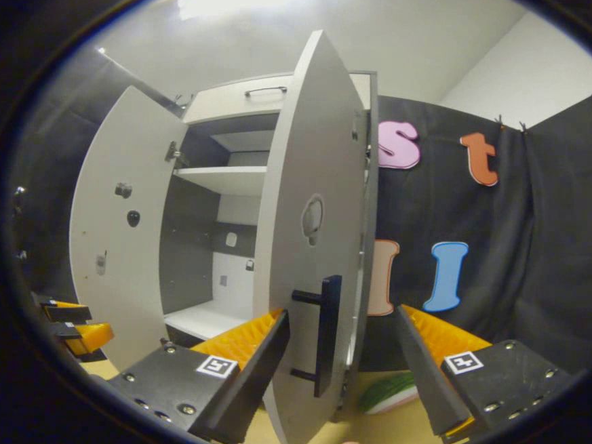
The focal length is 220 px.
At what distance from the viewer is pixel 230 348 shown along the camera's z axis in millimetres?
97

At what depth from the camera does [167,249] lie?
0.52 meters

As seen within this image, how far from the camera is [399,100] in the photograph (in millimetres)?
726

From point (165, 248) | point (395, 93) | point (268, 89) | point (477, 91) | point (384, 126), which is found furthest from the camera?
point (395, 93)

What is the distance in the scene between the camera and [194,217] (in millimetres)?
644

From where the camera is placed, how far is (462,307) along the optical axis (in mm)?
583

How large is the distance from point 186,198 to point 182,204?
2.3 cm

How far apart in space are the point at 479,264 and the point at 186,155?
106.1 centimetres

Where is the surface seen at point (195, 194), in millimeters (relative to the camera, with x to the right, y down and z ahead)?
(-321, -94, 635)

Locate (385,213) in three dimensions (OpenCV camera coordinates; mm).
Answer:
(297, -33, 681)

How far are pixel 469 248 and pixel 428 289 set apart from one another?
0.23m

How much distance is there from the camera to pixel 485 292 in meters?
0.55

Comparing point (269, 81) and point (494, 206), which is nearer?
point (269, 81)

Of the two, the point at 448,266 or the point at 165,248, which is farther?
the point at 448,266

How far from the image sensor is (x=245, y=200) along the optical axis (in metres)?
0.77

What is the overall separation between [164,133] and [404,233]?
79.2cm

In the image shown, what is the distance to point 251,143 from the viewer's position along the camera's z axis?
2.166 ft

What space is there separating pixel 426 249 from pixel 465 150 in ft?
1.55

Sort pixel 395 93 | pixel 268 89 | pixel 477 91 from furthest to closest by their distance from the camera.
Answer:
pixel 395 93 > pixel 477 91 > pixel 268 89

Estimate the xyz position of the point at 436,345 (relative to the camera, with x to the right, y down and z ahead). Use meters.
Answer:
(0.069, 0.075, 0.079)

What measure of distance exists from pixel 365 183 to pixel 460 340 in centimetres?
33.4

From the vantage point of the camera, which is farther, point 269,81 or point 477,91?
point 477,91

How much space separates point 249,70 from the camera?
1.32 metres
